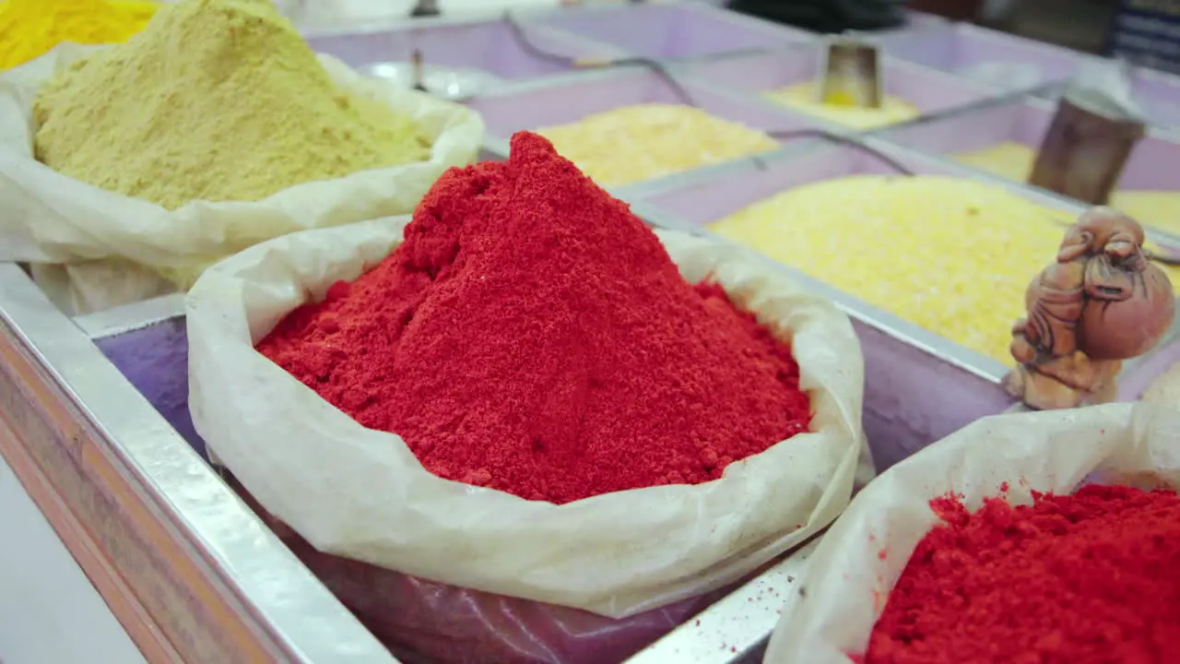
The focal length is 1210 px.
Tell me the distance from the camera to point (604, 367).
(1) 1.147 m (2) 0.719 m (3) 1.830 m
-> 2
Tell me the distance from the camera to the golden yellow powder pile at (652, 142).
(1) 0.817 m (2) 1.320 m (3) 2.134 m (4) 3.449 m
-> 2
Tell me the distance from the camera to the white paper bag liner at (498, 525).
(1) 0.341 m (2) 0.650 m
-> 2
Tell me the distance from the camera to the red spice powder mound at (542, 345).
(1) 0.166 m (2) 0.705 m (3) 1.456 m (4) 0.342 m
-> 2
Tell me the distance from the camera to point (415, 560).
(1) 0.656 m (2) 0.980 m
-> 1
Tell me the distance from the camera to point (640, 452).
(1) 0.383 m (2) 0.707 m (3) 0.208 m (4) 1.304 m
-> 2
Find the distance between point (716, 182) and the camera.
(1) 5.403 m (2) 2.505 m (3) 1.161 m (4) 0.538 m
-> 3
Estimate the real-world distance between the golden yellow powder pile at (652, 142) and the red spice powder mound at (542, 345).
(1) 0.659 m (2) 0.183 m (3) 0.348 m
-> 1
